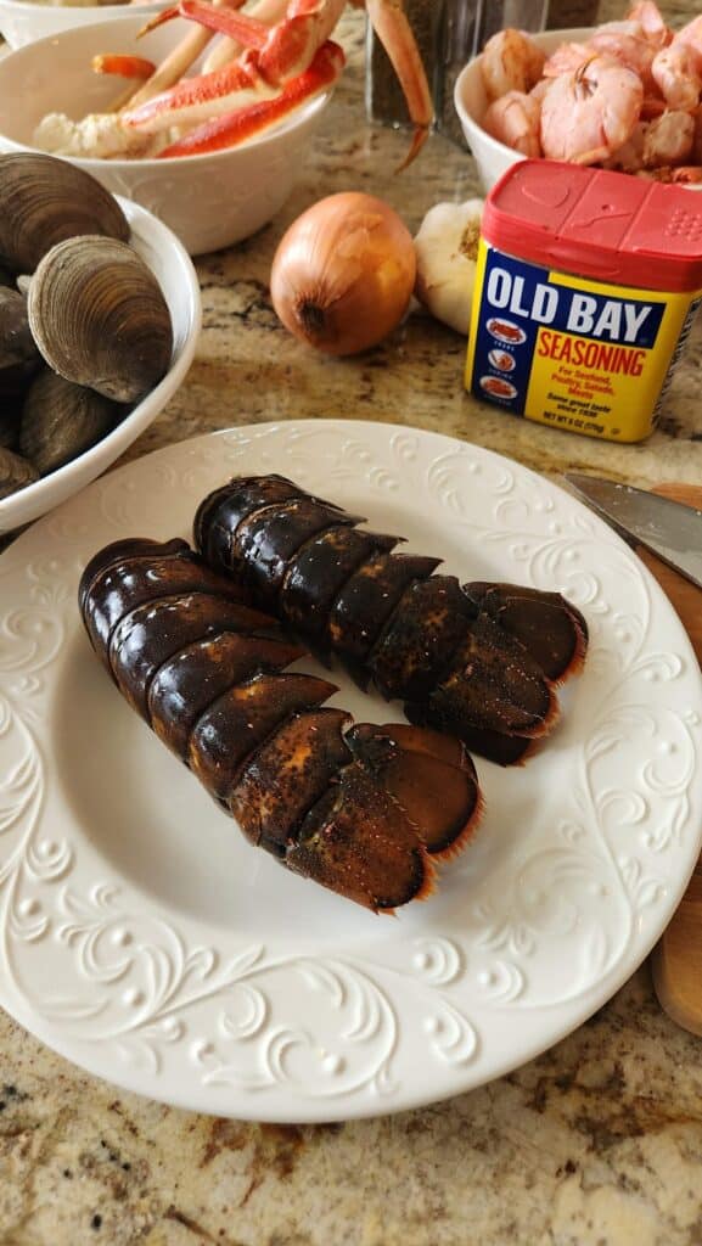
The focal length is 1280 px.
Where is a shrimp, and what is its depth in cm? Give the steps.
Location: (590, 111)
Opposite edges: (549, 157), (630, 69)
Apparent size = sqrt((630 - 549)^2 + (157 - 69)^2) = 120 px
Real size ≈ 5.5 cm
Distance from the camera = focal length * real size / apparent size = 1280 * 5.5 / 120 = 58.7 cm
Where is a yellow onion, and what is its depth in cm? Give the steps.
Location: (344, 273)
Opposite edges: (318, 348), (371, 196)
Apparent size = sqrt((371 - 318)^2 + (348 - 196)^2) = 161 px
Real size ≈ 7.5 cm
Distance from the camera = focal length * real size / apparent size = 1280 * 7.5 / 161 = 59.6 cm
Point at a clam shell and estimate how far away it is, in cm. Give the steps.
Location: (101, 318)
Opposite edges: (57, 245), (145, 393)
Apparent size = sqrt((145 - 57)^2 + (393 - 245)^2) = 172 px
Real size ≈ 6.8 cm
Distance from the camera = focal length * real size / apparent size = 1280 * 6.8 / 172 = 50.6 cm
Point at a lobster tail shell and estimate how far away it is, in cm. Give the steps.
Location: (273, 729)
Opposite edges: (90, 565), (434, 875)
Apparent size = sqrt((434 - 90)^2 + (875 - 565)^2) = 463 px
Real size ≈ 16.4 cm
Distance from the camera = focal length * real size / apparent size = 1280 * 16.4 / 463 = 45.3 cm
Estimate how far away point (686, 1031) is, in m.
0.427
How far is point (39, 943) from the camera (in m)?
0.418
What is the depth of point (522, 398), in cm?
59.7
